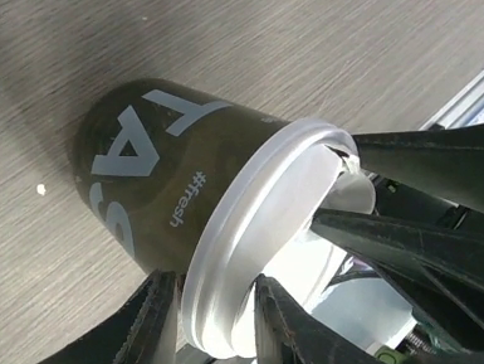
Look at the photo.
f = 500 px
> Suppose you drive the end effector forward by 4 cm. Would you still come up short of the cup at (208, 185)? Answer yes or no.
No
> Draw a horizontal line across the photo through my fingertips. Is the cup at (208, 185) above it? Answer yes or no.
Yes
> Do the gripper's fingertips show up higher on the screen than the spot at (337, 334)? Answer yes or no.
Yes
